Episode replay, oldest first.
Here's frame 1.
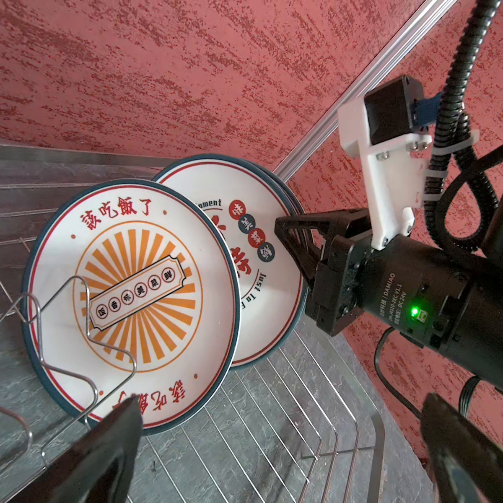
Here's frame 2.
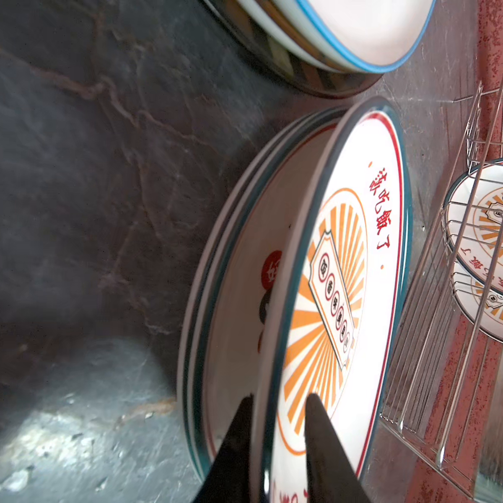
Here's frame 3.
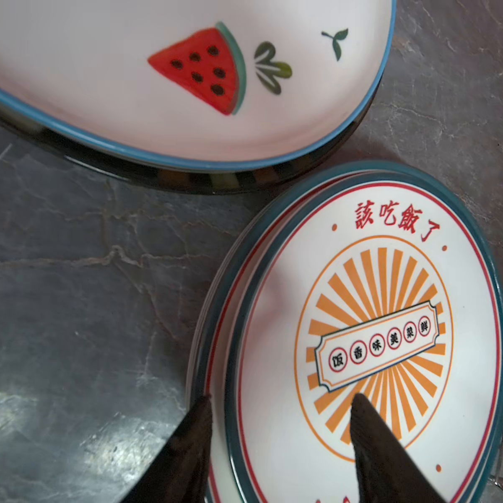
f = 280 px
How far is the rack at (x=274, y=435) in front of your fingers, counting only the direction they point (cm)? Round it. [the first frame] Roughly 16 cm ahead of the tips.
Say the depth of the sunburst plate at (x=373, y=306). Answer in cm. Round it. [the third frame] The depth is 15 cm.
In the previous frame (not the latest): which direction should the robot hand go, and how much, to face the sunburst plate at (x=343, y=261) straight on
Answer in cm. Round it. Jog 4 cm right and 1 cm up.
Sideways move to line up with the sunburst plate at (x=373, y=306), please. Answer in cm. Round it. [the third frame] Best guess: 5 cm right.
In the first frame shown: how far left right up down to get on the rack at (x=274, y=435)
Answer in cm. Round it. The move is 1 cm left and 27 cm down.
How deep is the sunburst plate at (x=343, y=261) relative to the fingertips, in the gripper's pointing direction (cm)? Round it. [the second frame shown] Roughly 8 cm ahead of the tips.
